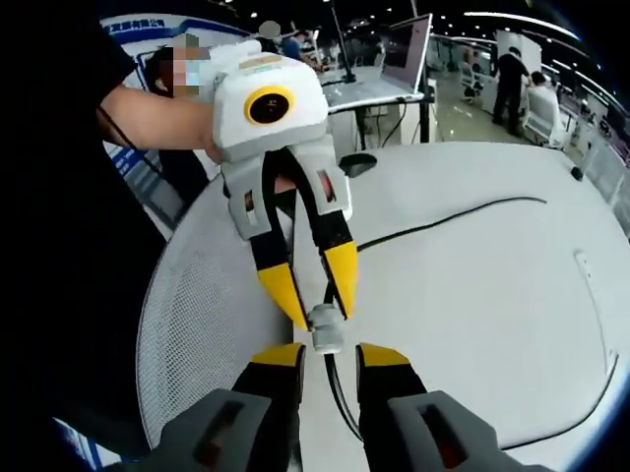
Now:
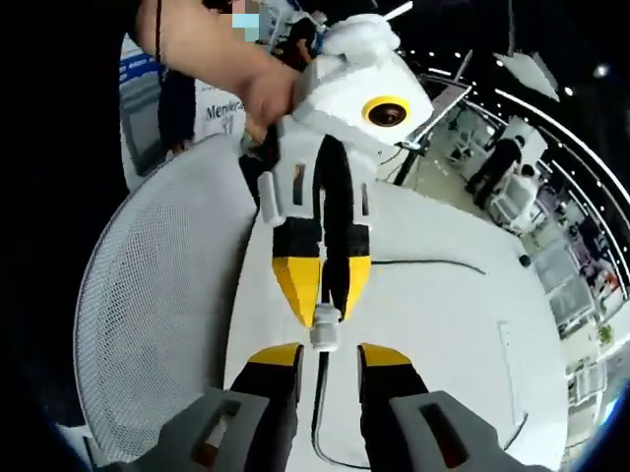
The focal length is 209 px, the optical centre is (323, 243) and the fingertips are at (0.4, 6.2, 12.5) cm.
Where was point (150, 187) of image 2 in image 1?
[175, 242]
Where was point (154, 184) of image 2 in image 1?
[178, 239]
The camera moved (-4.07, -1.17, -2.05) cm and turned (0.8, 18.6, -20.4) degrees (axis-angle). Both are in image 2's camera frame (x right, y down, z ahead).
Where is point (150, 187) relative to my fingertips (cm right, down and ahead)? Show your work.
In image 1: (175, 242)
Lens distortion: too large to triangulate
Estimated depth ~ 17.3 cm
Right of the camera ~ -20.1 cm
Down from the camera ~ -6.6 cm
Offset = (right, down, depth) - fingertips = (-20.1, -6.6, 17.3) - (0.4, 6.2, 12.5) = (-20.5, -12.8, 4.8) cm
Is that point where the fingertips would close? no
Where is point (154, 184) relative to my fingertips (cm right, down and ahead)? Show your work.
In image 1: (178, 239)
Lens distortion: too large to triangulate
Estimated depth ~ 17.8 cm
Right of the camera ~ -20.0 cm
Down from the camera ~ -7.0 cm
Offset = (right, down, depth) - fingertips = (-20.0, -7.0, 17.8) - (0.4, 6.2, 12.5) = (-20.4, -13.2, 5.3) cm
Is that point where the fingertips would close? no
